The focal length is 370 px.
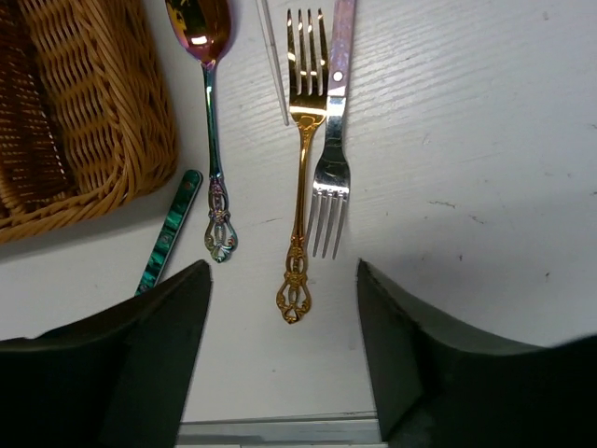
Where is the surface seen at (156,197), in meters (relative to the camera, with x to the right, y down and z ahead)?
(-0.112, -0.025, 0.285)

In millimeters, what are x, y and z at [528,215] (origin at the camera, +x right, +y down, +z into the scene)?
(140, -9, 220)

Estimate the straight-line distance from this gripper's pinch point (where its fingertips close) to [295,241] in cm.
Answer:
11.0

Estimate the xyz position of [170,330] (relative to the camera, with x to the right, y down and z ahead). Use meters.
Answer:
(-0.037, 0.029, 0.103)

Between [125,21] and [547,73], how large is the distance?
25.8cm

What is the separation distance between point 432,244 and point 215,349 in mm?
189

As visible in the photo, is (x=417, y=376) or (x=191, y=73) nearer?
(x=417, y=376)

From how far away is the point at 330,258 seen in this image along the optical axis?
0.258 meters

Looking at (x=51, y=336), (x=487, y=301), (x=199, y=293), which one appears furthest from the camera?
(x=487, y=301)

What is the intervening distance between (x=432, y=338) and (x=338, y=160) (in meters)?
0.179

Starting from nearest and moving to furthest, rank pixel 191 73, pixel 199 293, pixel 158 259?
1. pixel 199 293
2. pixel 191 73
3. pixel 158 259

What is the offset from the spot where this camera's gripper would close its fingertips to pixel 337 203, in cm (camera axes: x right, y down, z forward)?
(3.2, -3.4, 9.9)

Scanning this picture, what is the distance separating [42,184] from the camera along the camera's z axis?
26.6cm

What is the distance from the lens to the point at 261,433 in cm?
30.5

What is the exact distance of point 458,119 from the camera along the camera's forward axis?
0.219 meters

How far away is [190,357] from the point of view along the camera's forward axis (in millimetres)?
124

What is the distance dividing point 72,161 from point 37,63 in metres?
0.076

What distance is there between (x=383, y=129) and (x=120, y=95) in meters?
0.160

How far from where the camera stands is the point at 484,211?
0.740ft

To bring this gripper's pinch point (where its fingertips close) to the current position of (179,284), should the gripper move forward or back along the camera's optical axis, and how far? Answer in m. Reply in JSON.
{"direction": "back", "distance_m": 0.035}

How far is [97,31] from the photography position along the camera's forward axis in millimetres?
204

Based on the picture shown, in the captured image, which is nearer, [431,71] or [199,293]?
[199,293]

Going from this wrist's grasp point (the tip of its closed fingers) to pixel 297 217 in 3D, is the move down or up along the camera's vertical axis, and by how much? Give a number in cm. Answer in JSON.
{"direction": "up", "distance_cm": 2.5}

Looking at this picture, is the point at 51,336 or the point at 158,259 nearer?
the point at 51,336

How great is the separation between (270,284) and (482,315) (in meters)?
0.148

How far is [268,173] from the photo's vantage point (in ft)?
0.845

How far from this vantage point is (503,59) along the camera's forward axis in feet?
0.680
